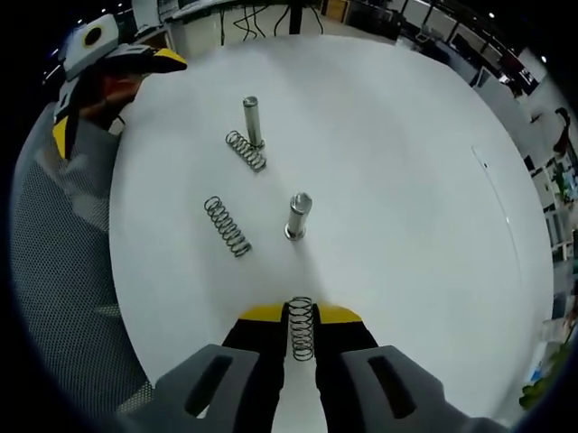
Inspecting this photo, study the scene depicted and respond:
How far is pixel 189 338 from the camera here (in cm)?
12.1

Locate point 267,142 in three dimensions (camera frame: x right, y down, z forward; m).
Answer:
(-0.030, -0.081, 0.184)

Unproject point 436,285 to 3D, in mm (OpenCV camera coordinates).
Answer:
(143, 66, 149)

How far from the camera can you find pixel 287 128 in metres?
0.192

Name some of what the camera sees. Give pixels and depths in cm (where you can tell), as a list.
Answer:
- white tabletop (406, 181): 18.3 cm
- small coiled steel spring (302, 336)

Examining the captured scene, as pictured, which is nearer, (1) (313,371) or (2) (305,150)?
(1) (313,371)

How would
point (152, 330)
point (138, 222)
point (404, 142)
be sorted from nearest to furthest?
point (152, 330) < point (138, 222) < point (404, 142)

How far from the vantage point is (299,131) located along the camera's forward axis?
0.627 feet

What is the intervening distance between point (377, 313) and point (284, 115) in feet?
0.737

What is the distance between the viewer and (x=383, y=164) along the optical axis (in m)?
0.186

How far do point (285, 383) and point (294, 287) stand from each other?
0.288ft

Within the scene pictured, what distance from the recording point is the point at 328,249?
0.505ft

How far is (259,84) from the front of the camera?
8.62 inches

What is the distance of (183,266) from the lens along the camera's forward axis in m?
0.140

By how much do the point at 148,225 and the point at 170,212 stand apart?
0.096 ft

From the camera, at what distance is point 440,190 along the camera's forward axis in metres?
0.185

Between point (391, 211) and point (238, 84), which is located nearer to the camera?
point (391, 211)

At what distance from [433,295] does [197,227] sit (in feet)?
0.771
